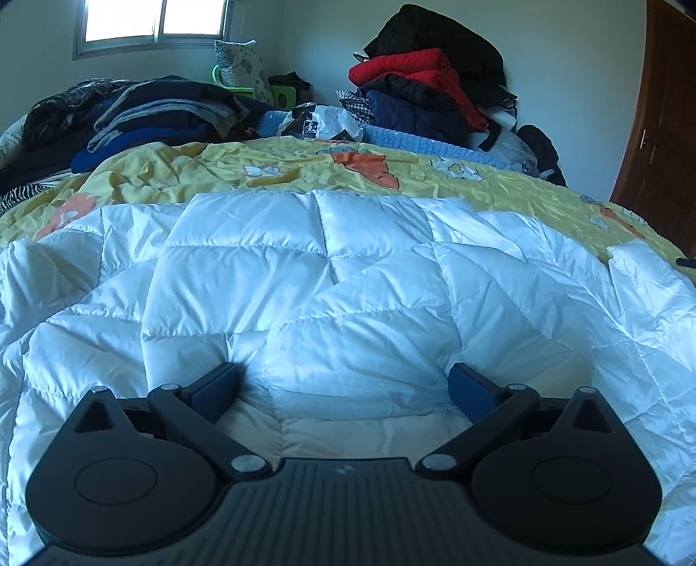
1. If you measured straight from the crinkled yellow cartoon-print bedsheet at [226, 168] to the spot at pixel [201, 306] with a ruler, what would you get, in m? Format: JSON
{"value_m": 0.284}
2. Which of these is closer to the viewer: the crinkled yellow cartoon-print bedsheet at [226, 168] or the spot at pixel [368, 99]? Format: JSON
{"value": "crinkled yellow cartoon-print bedsheet at [226, 168]"}
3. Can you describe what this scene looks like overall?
A shiny quilted white garment or cover is spread out in front of a dark gripper, on top of a patterned bed covering. Piles of clothes and fabric sit farther back in a room with pale walls. Daylight comes in from the upper left.
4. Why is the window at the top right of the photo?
It's at the top left.
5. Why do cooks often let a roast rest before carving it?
Resting helps the meat hold on to more of its juices when it is cut.
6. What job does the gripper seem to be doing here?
Handling or folding laundry, it seems.
